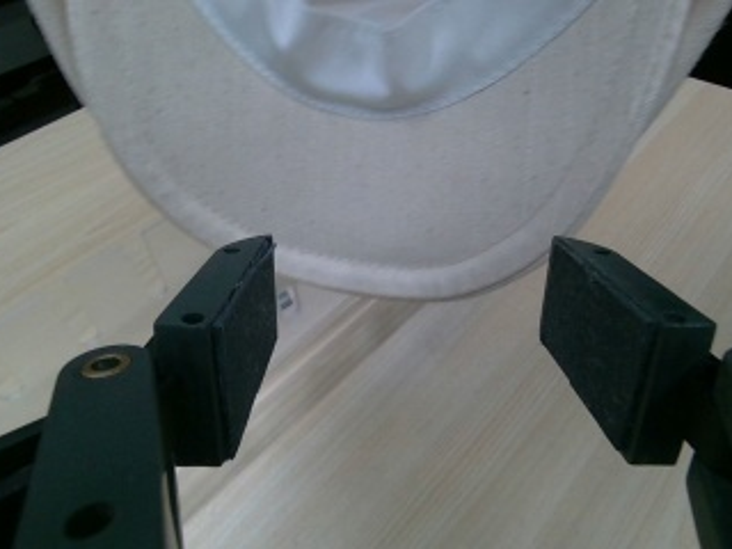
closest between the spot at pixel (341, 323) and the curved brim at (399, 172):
The curved brim at (399, 172)
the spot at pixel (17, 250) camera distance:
33.8cm
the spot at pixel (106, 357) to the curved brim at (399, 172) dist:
13.5cm
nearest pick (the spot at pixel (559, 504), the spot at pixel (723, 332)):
The spot at pixel (559, 504)
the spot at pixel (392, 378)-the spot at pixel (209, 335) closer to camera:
The spot at pixel (209, 335)
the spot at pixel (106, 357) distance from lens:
7.4cm
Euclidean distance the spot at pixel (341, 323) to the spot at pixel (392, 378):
4.4cm
